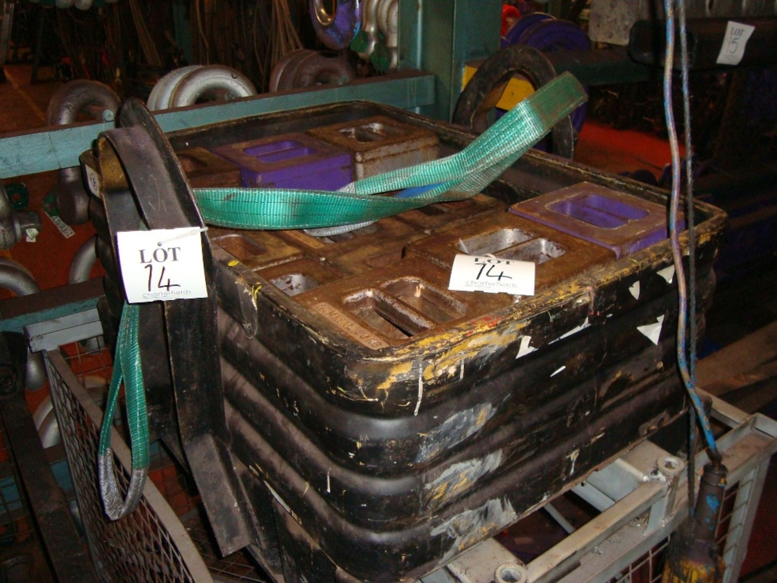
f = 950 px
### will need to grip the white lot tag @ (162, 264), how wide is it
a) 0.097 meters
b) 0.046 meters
a

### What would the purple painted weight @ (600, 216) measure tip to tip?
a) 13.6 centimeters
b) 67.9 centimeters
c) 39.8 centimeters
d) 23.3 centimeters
d

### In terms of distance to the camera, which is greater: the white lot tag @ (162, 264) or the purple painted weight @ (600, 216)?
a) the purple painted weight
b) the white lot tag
a

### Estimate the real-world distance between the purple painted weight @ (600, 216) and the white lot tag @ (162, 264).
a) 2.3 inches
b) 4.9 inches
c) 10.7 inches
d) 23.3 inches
d

